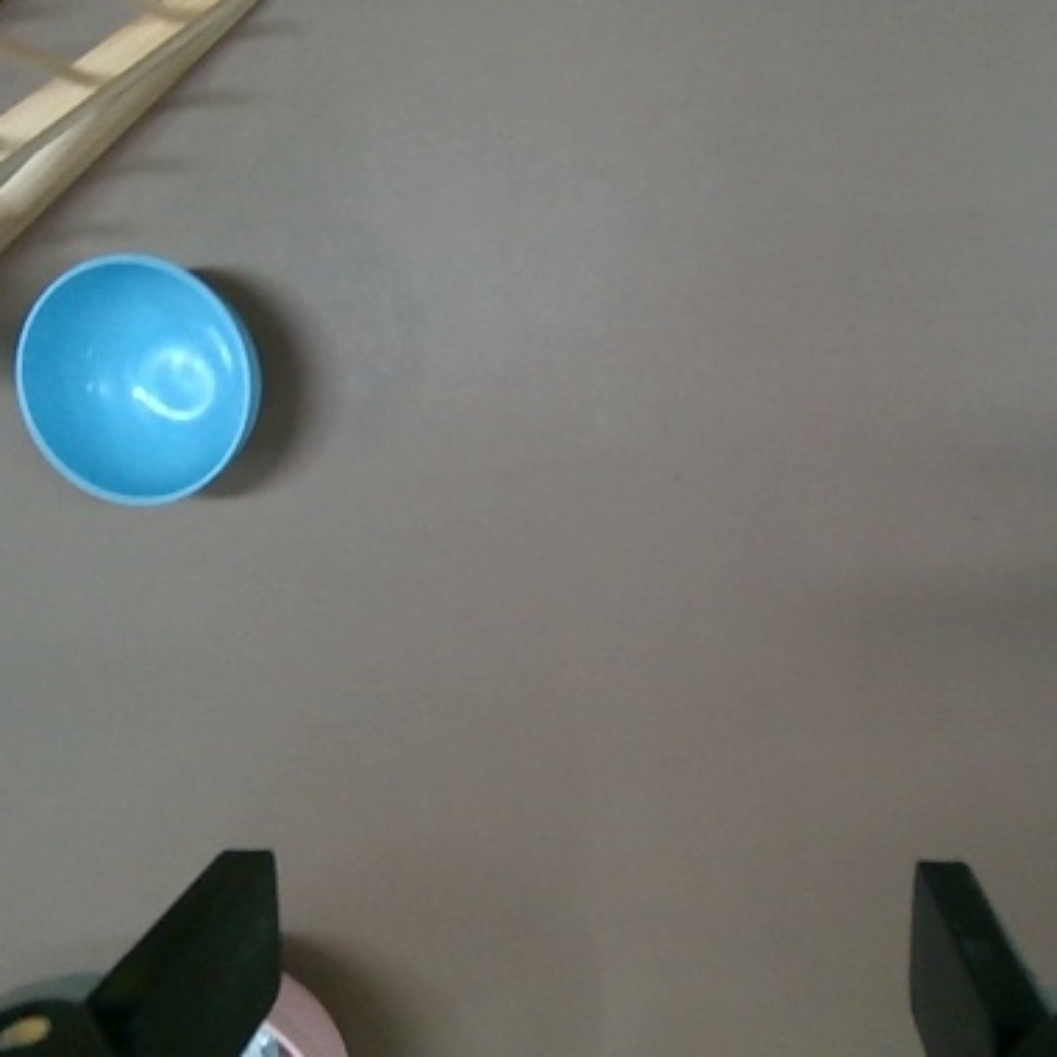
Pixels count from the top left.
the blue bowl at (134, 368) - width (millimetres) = 133
